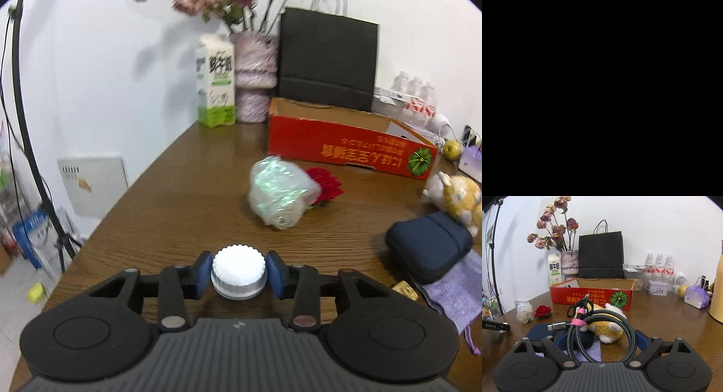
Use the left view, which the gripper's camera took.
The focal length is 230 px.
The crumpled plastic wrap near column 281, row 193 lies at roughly 193 millimetres from the camera.
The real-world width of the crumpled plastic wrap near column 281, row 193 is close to 63 millimetres.
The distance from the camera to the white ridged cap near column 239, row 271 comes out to 135 millimetres.
